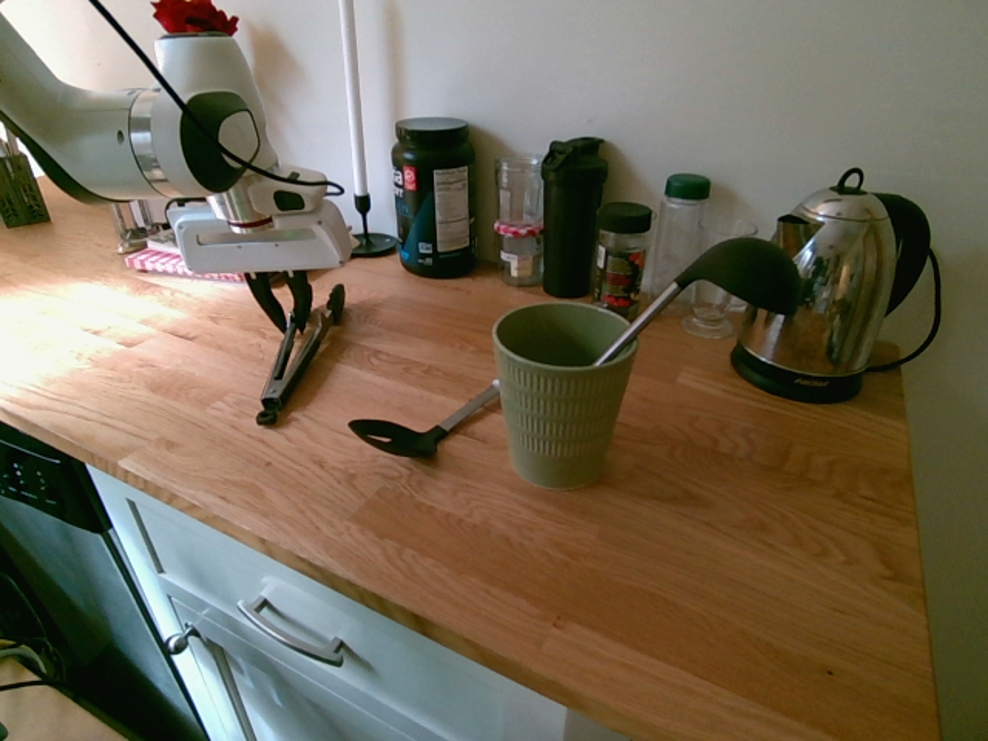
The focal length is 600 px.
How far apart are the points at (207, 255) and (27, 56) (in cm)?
26.2
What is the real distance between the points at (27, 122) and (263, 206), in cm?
20.7
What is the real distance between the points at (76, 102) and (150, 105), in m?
0.07
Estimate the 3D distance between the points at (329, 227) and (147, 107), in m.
0.21
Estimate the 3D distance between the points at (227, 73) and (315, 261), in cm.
21.1
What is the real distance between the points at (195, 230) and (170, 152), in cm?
19.0
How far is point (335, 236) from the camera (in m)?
0.69
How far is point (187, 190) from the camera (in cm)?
55.2
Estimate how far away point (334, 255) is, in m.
0.71
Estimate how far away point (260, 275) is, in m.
0.74
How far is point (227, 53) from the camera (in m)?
0.58
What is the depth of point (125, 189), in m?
0.55
